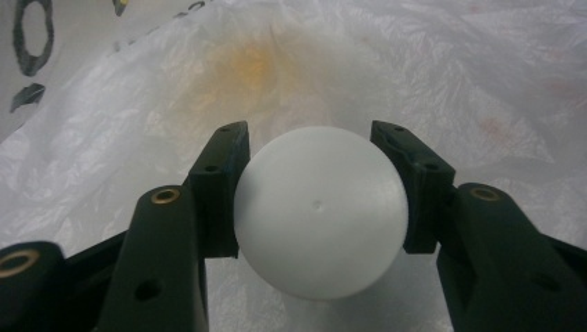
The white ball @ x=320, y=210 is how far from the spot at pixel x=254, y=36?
18 cm.

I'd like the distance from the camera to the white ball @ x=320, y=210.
8 cm.

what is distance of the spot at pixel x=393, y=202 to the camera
8 cm.

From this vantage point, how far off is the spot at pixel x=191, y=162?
17 cm.

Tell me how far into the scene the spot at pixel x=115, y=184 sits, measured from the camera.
17 cm.

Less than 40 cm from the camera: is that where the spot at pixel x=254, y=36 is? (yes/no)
Yes.

